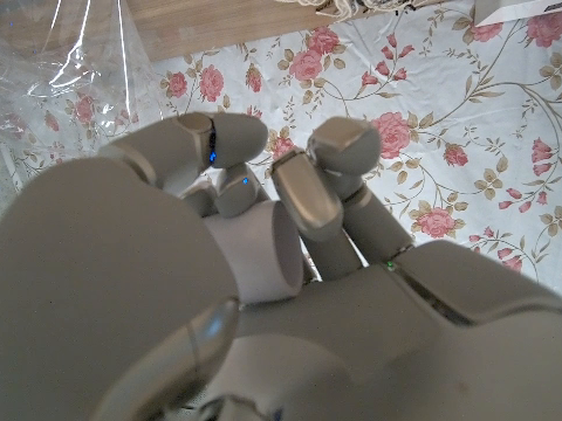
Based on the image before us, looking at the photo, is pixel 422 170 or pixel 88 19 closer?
pixel 88 19

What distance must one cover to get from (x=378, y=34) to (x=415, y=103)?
12.9 cm

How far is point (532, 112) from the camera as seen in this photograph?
0.46 meters

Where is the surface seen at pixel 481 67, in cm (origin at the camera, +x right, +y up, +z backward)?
(33.1, 21.8, -46.0)

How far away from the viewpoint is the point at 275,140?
555 mm

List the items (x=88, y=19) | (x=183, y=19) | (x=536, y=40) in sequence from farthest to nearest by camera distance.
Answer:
(x=536, y=40)
(x=183, y=19)
(x=88, y=19)

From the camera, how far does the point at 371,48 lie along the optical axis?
0.48 meters

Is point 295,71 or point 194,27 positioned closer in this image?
point 194,27

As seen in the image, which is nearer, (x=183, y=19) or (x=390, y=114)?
(x=183, y=19)

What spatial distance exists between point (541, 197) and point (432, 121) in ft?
0.71

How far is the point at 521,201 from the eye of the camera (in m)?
0.49

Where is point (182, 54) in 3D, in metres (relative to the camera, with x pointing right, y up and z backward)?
(-0.211, 0.303, -0.546)

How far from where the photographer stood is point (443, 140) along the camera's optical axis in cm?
49.2

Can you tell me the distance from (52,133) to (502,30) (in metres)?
1.01

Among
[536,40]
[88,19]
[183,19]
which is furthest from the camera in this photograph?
[536,40]

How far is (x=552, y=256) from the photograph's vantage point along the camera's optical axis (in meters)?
0.49

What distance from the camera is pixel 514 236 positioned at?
50.1cm

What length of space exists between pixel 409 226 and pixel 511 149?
0.644ft

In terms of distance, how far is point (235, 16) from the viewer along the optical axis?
0.42 m

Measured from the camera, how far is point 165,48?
0.51 meters

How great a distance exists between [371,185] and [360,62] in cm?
21.0

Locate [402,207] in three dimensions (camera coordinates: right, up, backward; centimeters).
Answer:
(23.7, 0.4, -53.2)

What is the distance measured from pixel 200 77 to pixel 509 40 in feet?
1.81
